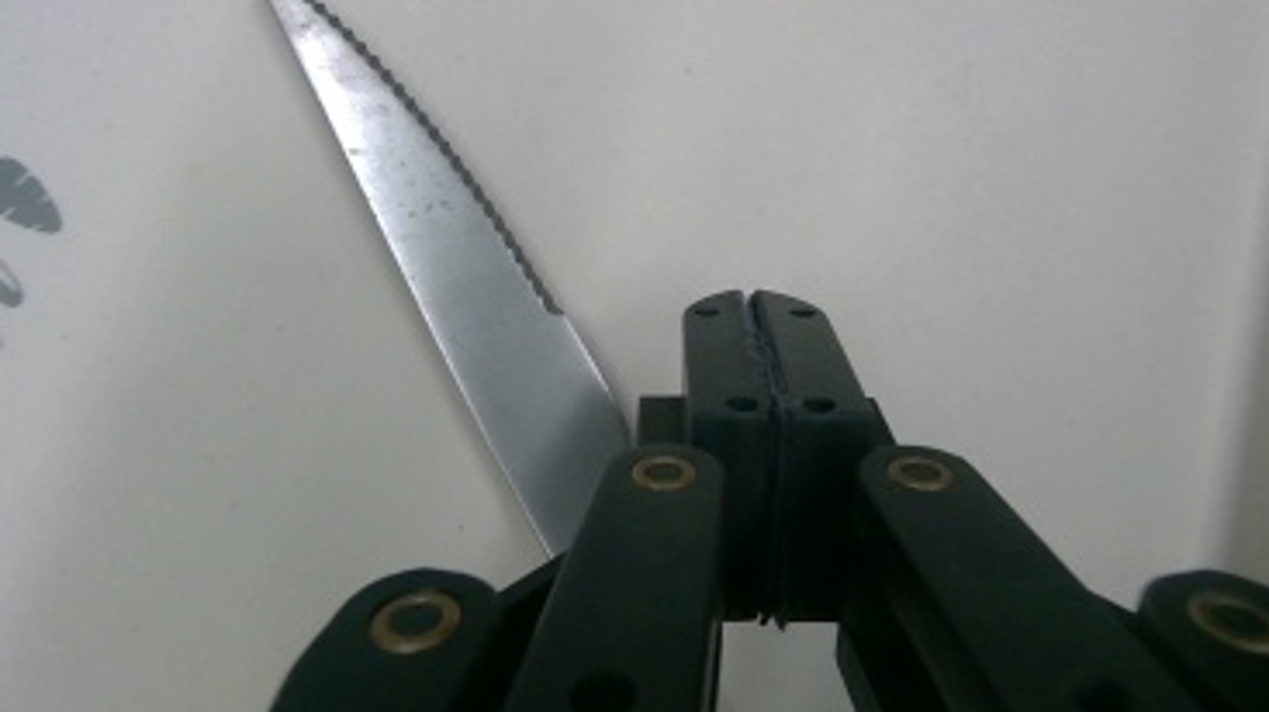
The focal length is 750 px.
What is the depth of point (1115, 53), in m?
0.147
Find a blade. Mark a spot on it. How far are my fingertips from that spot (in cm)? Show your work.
Where the fingertips would meet: pixel (765, 400), depth ≈ 11.2 cm
Blade: pixel (468, 285), depth ≈ 12.2 cm
Ahead = object depth - fingertip depth = 12.2 - 11.2 = 1.0 cm
Right of the fingertips ≈ -4.7 cm
Down from the fingertips ≈ -1.9 cm
Distance = √(ahead² + right² + down²) = √(1.0² + (-4.7)² + (-1.9)²) = 5.2 cm
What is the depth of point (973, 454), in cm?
13.2
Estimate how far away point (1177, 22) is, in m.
0.151
